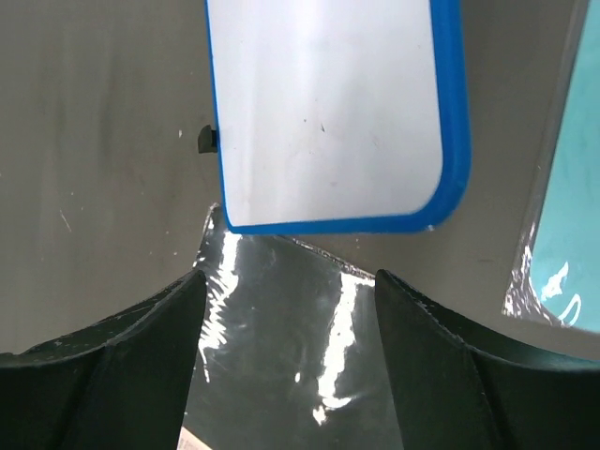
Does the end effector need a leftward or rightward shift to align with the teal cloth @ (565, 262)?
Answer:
right
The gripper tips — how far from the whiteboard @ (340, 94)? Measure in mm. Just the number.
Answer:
73
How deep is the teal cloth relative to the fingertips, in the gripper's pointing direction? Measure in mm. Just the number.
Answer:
42
